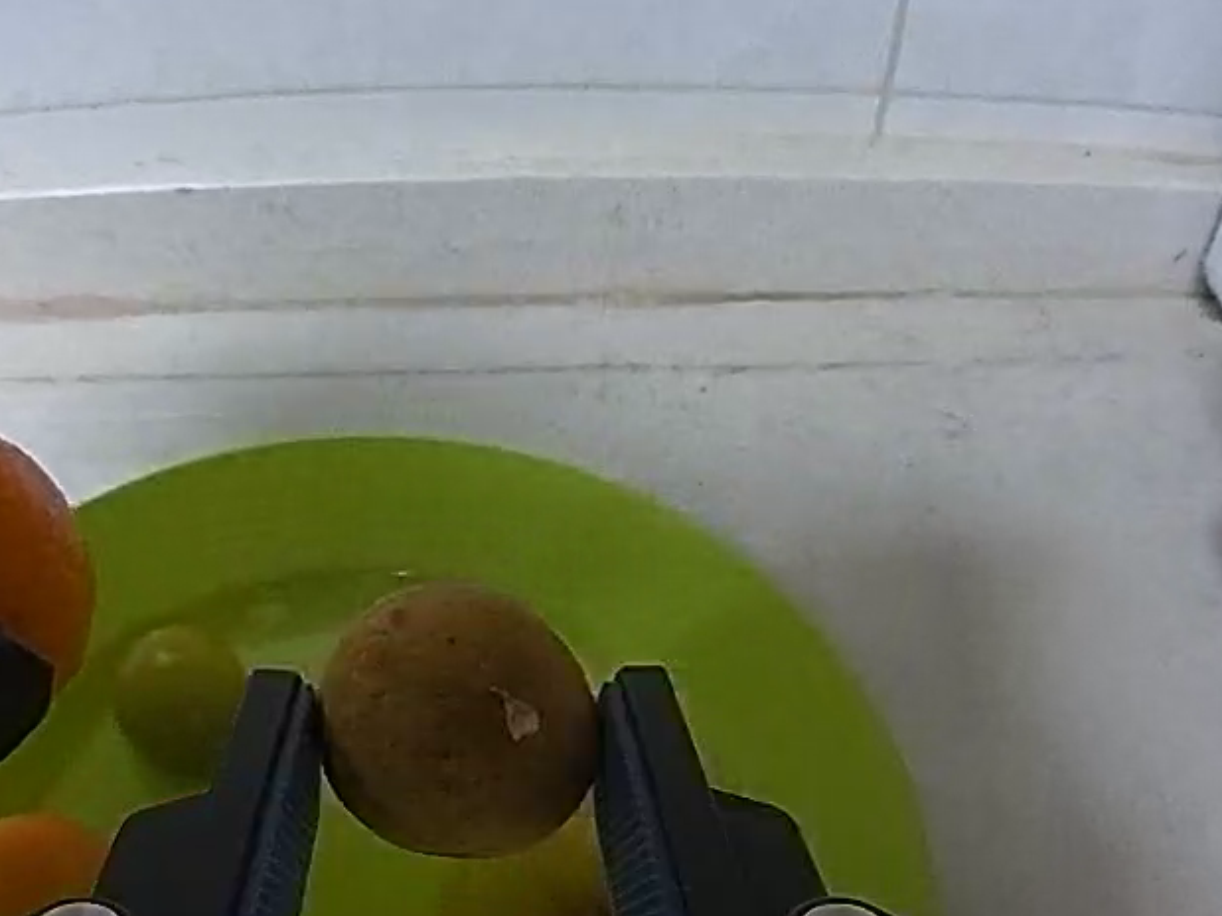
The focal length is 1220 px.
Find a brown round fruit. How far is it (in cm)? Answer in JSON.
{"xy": [464, 741], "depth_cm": 10.8}
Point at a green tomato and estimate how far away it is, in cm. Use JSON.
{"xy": [180, 678], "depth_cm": 23.0}
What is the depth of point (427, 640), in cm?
11.3
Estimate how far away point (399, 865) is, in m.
0.22
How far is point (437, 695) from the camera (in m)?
0.11
